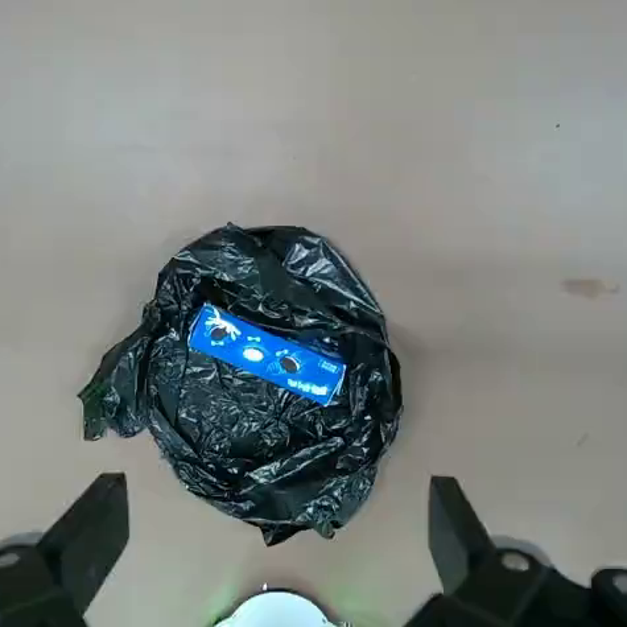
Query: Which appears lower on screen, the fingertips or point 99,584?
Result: point 99,584
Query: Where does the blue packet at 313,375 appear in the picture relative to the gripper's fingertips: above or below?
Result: above
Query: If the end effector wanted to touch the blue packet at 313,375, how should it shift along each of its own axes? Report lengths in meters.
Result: right: 0.007 / down: 0.069 / forward: 0.423
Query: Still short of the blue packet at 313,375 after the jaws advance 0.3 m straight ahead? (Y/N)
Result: Y
